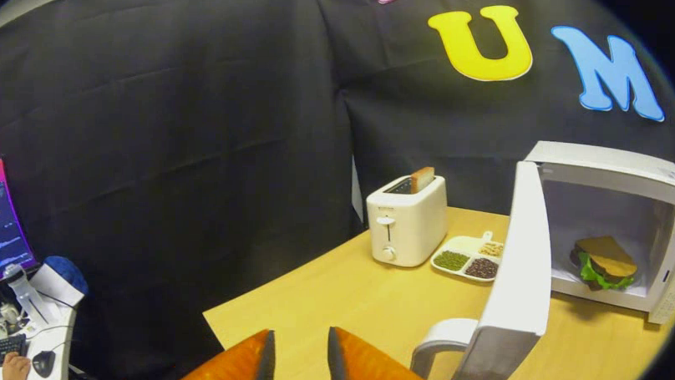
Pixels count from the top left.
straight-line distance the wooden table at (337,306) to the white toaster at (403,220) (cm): 21.9
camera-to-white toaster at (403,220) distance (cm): 50.2
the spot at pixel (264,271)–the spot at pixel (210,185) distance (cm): 39.3
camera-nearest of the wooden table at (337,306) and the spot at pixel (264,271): wooden table at (337,306)
